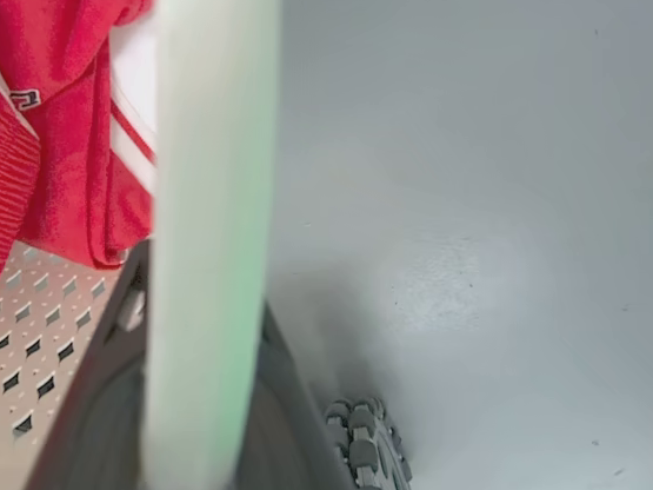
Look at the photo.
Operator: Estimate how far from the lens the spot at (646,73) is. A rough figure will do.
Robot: 14 in
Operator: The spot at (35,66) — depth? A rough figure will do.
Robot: 7 in
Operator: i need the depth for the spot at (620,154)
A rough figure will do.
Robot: 14 in
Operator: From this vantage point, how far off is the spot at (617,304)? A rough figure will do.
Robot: 16 in
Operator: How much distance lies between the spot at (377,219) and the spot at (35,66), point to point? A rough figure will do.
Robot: 9 in
